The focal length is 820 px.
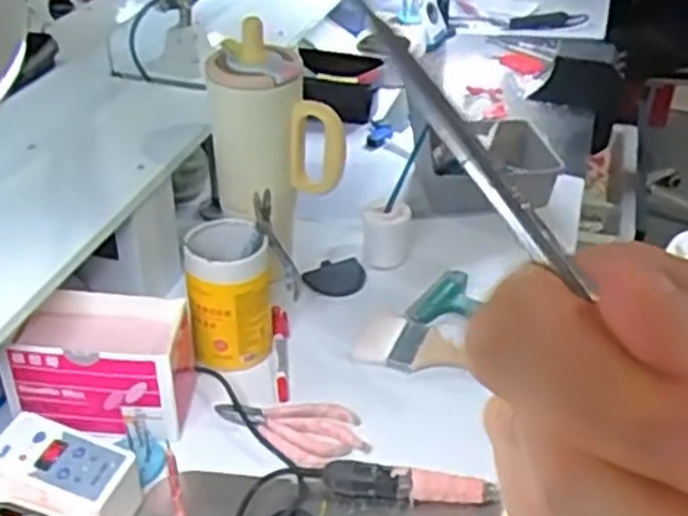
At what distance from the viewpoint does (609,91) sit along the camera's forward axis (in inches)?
53.04

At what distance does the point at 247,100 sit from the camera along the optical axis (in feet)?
2.629

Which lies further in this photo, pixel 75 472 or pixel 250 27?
pixel 250 27

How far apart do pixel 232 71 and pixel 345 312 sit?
0.948 feet

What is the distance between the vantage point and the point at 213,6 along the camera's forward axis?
1.300m

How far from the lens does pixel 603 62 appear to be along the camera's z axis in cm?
131.8

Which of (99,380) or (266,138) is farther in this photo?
(266,138)

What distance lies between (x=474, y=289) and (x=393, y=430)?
0.767 feet

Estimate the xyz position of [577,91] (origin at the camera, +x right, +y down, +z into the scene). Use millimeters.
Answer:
(377, -269, 1334)

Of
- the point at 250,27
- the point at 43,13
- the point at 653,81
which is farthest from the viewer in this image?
the point at 653,81

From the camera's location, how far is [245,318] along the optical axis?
2.605 feet

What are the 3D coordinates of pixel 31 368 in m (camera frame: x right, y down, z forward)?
(-0.271, 0.096, 0.703)

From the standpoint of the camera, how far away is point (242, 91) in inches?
31.26

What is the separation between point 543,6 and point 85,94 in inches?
44.21

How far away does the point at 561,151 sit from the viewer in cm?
121.8

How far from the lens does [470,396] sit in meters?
0.811

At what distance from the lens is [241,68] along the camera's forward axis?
2.611ft

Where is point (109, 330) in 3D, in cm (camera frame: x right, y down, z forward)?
(-22.3, 6.9, 77.2)

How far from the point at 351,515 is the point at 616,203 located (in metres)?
0.873

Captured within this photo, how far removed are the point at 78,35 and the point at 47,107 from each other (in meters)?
0.345

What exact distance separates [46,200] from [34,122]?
0.391 feet

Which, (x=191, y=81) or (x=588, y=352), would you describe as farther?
(x=191, y=81)

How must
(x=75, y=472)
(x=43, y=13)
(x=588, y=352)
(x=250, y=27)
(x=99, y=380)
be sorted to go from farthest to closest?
(x=43, y=13)
(x=250, y=27)
(x=99, y=380)
(x=75, y=472)
(x=588, y=352)
